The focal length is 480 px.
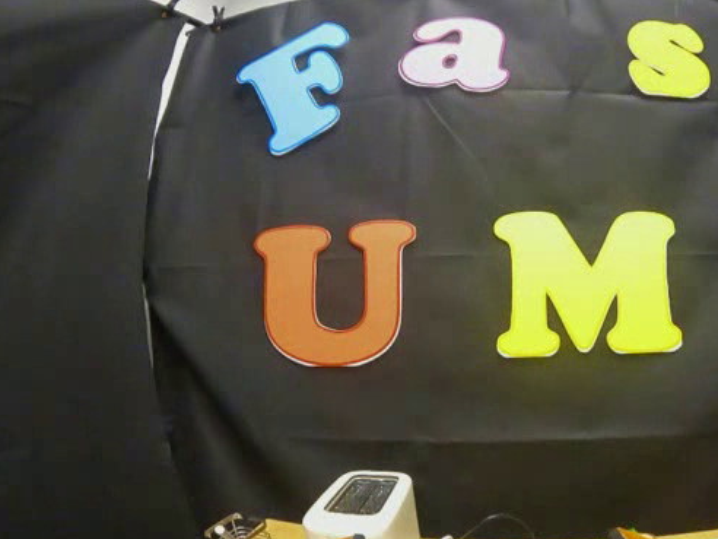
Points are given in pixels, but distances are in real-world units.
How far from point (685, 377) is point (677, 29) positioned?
846 mm

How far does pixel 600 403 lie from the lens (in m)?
0.671

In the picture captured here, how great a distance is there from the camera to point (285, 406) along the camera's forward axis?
832 millimetres

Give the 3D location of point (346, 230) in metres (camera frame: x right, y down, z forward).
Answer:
(-0.025, -0.081, 0.852)

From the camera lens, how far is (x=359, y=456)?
785mm

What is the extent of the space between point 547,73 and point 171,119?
32.11 inches

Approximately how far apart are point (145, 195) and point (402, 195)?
543 millimetres

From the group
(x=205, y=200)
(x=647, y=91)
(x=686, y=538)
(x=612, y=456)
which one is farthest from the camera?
(x=205, y=200)

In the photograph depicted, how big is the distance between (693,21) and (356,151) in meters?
0.811

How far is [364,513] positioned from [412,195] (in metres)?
0.596

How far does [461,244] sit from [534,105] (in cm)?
33.9

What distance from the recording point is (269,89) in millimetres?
951

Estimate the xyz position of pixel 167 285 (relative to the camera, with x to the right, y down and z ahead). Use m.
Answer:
(-0.405, 0.022, 0.918)

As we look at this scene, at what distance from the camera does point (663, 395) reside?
635mm

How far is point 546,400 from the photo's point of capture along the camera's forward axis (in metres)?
0.704

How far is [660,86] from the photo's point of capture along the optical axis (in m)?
0.726

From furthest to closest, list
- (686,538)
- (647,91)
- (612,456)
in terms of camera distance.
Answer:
(647,91)
(612,456)
(686,538)

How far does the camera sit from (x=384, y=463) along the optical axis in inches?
30.35

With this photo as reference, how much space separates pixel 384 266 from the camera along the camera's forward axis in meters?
0.820

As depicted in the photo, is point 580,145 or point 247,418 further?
point 247,418

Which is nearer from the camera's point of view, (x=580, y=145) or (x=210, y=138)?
(x=580, y=145)

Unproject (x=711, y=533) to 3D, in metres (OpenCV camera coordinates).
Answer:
(0.546, 0.481, 0.472)

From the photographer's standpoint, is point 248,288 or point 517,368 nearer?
point 517,368
